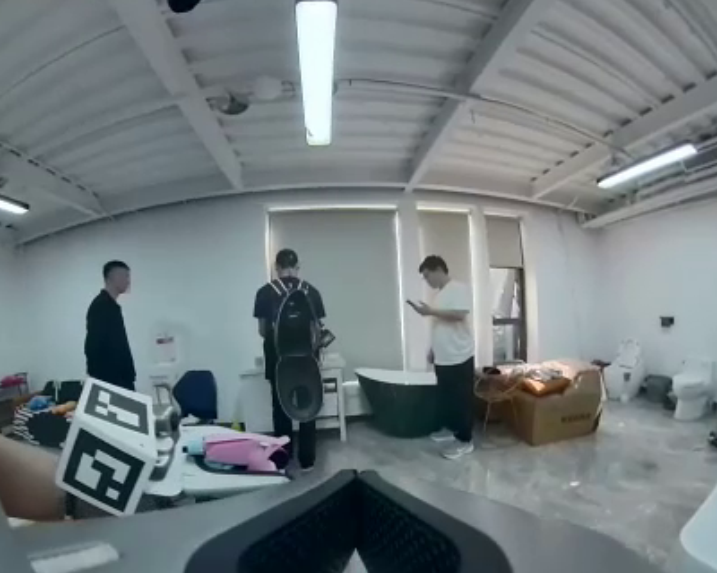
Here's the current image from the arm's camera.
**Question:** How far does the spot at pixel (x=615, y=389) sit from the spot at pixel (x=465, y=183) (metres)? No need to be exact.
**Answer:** My estimate is 3.27 m.

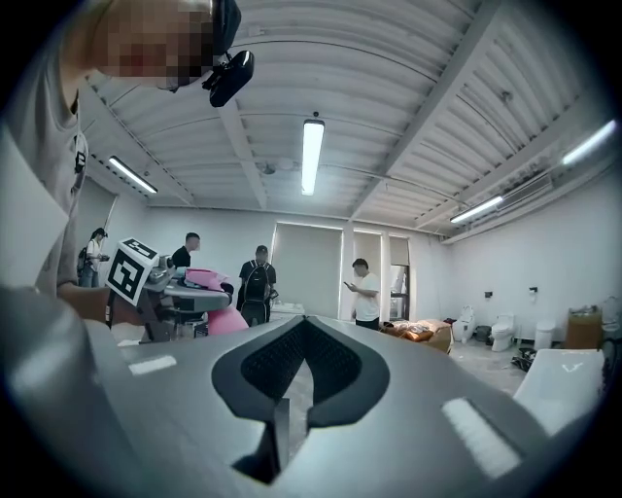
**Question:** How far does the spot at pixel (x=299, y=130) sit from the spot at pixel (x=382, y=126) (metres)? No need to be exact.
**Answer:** My estimate is 0.91 m.

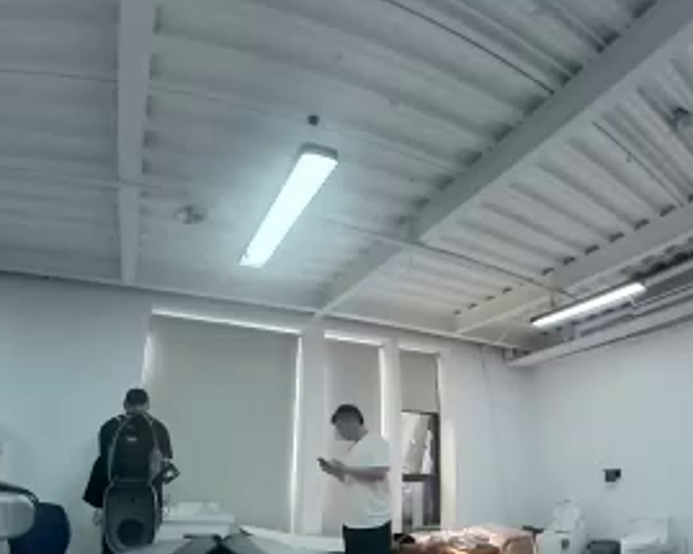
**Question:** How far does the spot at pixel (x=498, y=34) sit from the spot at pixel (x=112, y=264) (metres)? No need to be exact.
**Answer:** My estimate is 3.16 m.

